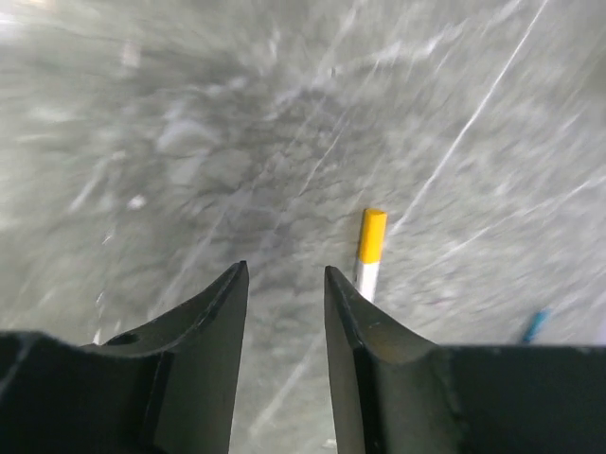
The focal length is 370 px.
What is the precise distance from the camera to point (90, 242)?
15.3 centimetres

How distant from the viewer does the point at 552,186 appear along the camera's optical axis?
302 mm

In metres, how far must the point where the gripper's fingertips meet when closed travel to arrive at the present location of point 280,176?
0.06

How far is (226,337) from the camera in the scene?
10.4cm

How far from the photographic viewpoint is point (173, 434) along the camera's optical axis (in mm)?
69

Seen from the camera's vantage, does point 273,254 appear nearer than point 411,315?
Yes

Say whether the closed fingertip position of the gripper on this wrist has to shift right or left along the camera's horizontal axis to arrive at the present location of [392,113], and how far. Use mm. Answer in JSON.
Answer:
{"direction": "right", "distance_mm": 55}

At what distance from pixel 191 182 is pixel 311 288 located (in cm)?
9.6

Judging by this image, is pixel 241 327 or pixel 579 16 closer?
pixel 241 327

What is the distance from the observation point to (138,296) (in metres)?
0.17

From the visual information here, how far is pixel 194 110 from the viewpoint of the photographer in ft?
0.50

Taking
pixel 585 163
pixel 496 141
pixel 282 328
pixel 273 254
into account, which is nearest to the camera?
pixel 273 254

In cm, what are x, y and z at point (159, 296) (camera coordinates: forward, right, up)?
(17.6, -6.8, -3.2)

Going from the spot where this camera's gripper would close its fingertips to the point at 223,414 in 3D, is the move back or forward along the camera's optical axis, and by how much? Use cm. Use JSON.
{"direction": "back", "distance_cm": 4.7}

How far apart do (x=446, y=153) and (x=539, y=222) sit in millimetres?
147

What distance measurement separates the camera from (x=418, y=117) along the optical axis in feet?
0.69

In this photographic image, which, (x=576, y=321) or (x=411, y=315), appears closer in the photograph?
(x=411, y=315)

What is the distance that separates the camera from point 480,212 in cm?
26.9

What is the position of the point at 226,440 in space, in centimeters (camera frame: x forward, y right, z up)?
(10.8, -2.2, -6.2)

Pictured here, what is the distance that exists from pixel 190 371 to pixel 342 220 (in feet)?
0.49

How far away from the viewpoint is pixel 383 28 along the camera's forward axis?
0.18 meters

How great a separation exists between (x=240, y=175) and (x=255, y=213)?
0.069 ft

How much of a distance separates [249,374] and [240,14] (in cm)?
18.9

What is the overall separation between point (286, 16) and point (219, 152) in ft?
0.21

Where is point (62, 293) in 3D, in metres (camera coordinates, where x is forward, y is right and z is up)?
(0.155, -0.101, -0.027)

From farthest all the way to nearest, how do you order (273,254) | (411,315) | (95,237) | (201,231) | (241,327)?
(411,315)
(273,254)
(201,231)
(95,237)
(241,327)

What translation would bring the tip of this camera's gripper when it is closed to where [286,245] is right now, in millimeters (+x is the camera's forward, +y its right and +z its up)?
(50, -2, 9)
